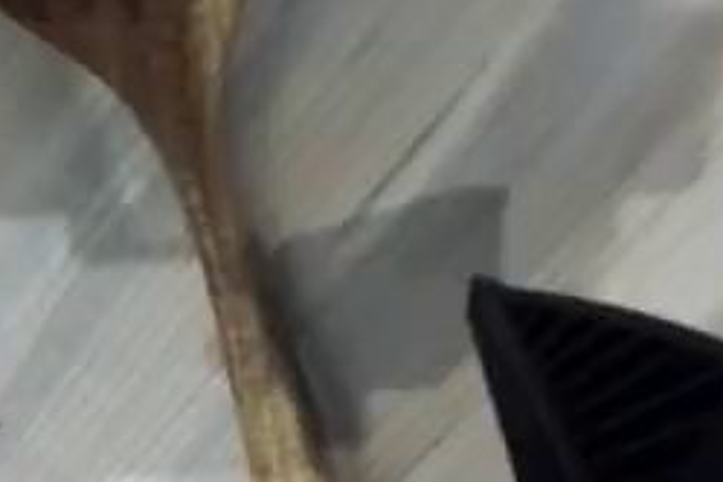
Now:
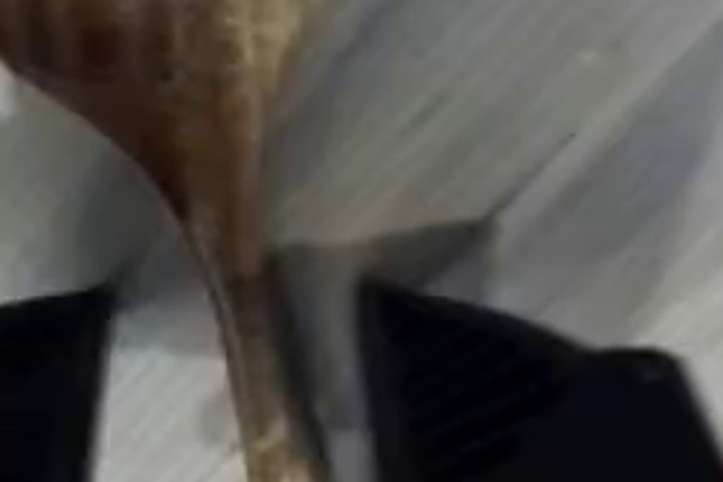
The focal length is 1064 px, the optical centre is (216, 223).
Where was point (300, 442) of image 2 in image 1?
[272, 345]
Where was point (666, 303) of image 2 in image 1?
[583, 212]
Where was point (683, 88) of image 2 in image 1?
[575, 18]
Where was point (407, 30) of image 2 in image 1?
out of view
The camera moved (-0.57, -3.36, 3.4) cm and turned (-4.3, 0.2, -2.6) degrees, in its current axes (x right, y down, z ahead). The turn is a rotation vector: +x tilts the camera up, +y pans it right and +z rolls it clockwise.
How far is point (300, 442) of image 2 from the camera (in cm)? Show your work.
Match in image 1: (272, 345)
Lens distortion: small
With the camera's turn undone = (272, 345) rotated by (4.3, -0.2, 2.6) degrees = (264, 267)
Shift in y = 267 - 442 = -175 px
Pixels from centre = 267 - 223 = 44 px
Depth = (focal length × move down - pixels from centre × move ahead) / shift = (1064 × (-3.36) - 44 × 3.4) / (-175) = (-3575.04 - 149.6) / (-175) = -3724.64 / (-175) = 21.3 cm
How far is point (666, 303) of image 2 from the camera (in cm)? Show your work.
Match in image 1: (583, 212)
Lens distortion: small
With the camera's turn undone = (583, 212) rotated by (4.3, -0.2, 2.6) degrees = (582, 149)
Shift in y = 149 - 303 = -154 px
Pixels from centre = 149 - 223 = -74 px
Depth = (focal length × move down - pixels from centre × move ahead) / shift = (1064 × (-3.36) - (-74) × 3.4) / (-154) = (-3575.04 - (-251.6)) / (-154) = -3323.44 / (-154) = 21.6 cm
